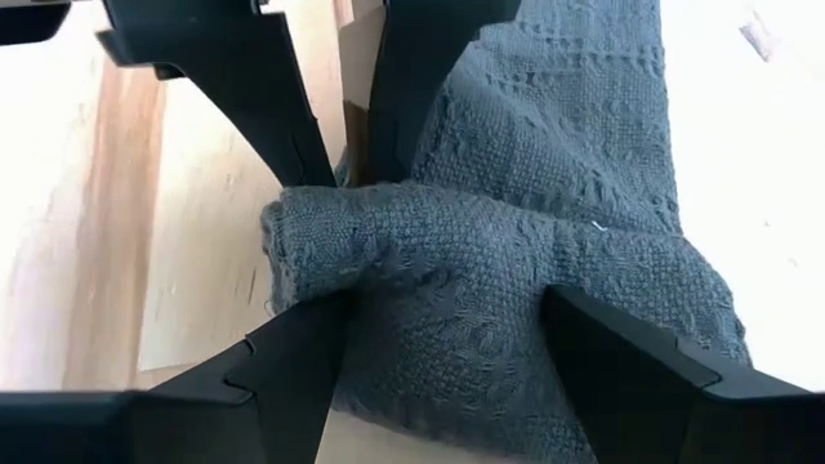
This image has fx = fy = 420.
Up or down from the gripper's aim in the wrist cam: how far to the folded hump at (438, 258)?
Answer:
up: 0.02 m
